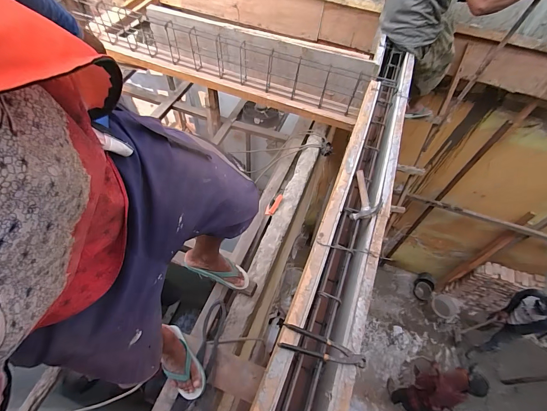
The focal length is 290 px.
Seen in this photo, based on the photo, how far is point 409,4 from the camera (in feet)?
4.866

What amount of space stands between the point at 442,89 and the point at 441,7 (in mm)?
1029

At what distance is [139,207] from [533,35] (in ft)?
8.857

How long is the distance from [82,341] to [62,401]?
2.202m

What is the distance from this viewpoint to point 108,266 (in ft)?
1.533

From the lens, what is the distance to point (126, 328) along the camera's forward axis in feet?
1.784

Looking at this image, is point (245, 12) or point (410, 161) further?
point (410, 161)

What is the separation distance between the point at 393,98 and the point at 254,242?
1.017m

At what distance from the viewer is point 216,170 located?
623 millimetres

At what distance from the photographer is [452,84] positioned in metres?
2.105

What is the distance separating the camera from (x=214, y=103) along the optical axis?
1999 mm

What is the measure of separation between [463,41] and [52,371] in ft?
9.226

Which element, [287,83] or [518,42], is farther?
[518,42]

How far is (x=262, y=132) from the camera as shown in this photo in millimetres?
2174

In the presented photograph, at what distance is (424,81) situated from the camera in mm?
1940

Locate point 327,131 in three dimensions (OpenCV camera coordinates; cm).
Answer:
(33.5, -45.9, 182.3)

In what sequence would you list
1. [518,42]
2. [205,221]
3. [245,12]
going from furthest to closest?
[245,12]
[518,42]
[205,221]

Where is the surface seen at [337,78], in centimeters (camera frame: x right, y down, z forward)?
(34.2, -67.2, 155.9)

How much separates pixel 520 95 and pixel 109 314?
9.273 ft

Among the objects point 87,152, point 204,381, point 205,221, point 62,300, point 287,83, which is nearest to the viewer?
point 87,152

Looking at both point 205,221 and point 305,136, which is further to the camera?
point 305,136

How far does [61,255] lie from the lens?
27.6 centimetres

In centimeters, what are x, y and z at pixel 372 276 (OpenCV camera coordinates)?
(29.3, 20.8, 87.0)
